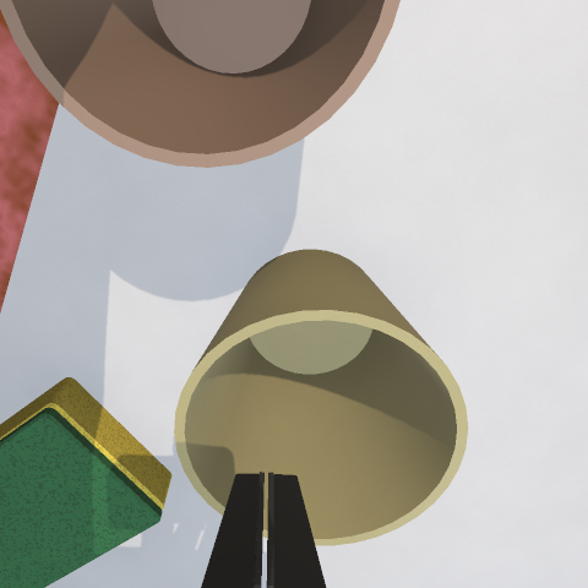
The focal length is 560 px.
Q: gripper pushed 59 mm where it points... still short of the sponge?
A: Yes.
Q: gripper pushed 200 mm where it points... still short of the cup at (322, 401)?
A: No.
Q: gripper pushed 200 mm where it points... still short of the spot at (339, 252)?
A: No.
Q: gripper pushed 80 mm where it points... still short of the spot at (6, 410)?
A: Yes.
